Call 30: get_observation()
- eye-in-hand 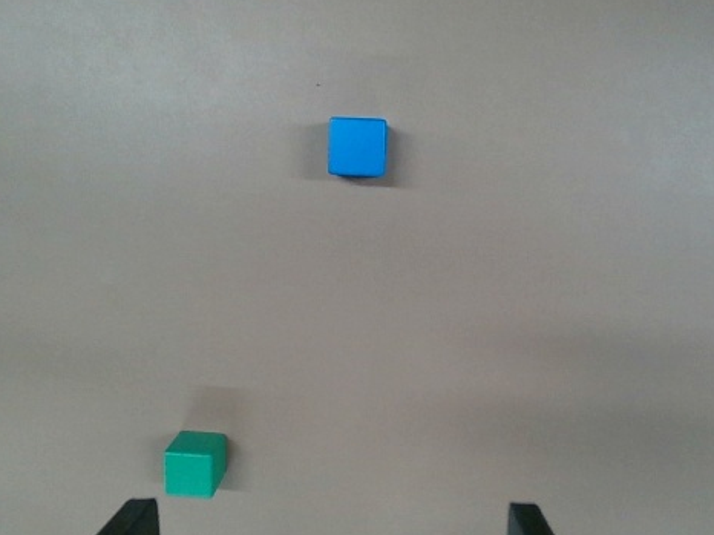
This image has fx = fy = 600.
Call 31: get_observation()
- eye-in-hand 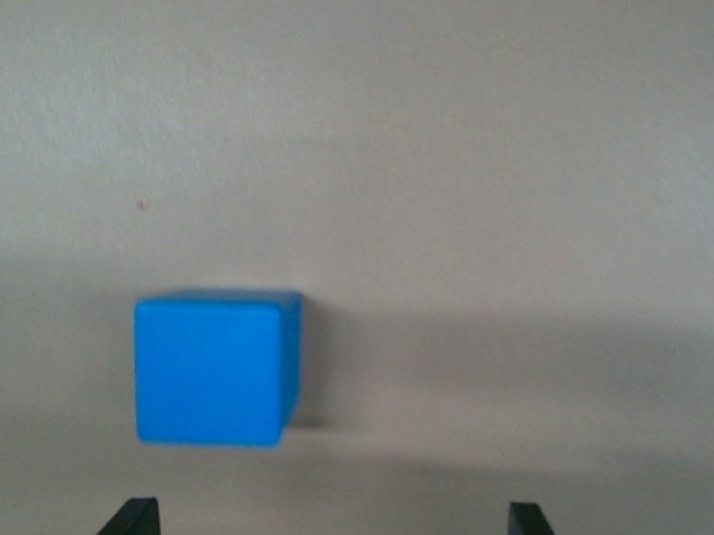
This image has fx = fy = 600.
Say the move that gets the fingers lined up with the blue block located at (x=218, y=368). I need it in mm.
Left: 43 millimetres / up: 32 millimetres.
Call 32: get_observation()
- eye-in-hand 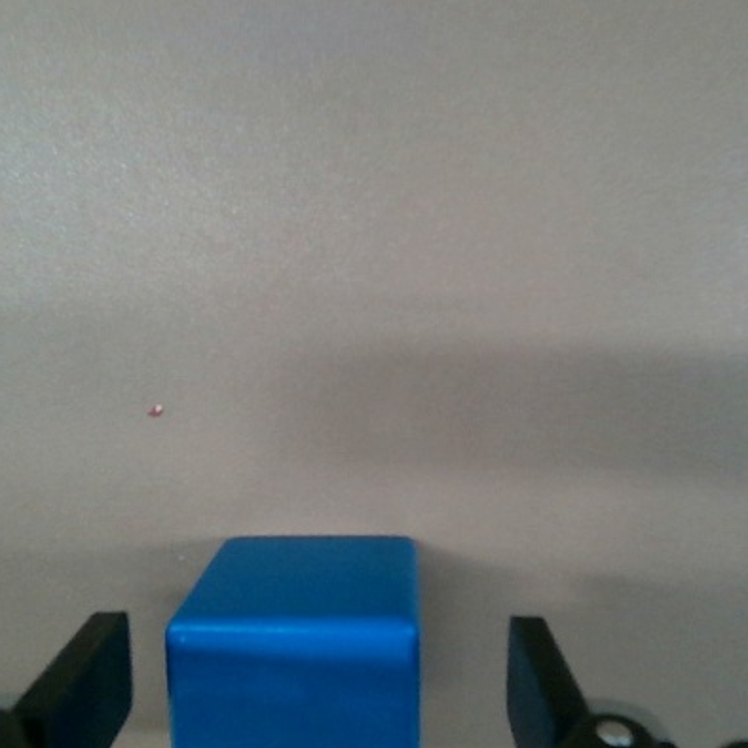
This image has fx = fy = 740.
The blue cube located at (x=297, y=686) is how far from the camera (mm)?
145 millimetres.
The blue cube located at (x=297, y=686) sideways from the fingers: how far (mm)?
Left: 5 millimetres.
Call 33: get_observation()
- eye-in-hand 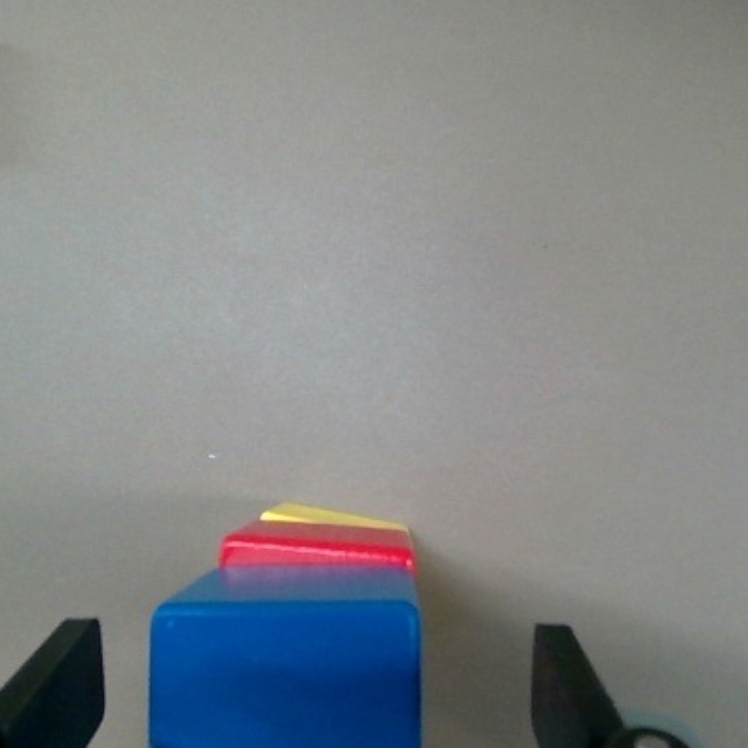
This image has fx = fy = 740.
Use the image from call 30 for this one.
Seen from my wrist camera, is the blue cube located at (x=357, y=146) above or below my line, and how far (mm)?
Up: 153 millimetres.
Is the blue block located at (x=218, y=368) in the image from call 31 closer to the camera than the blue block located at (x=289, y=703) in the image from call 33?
No.
